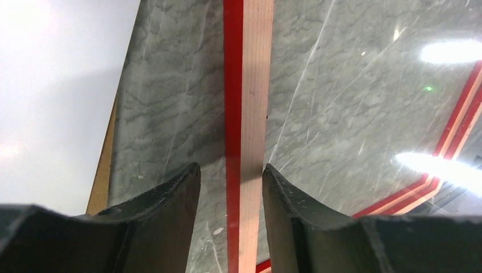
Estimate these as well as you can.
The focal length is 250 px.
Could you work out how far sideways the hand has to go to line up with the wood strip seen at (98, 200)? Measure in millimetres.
Left: 69 mm.
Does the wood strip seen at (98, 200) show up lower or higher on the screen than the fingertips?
Lower.
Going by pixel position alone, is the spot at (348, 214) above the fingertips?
No.
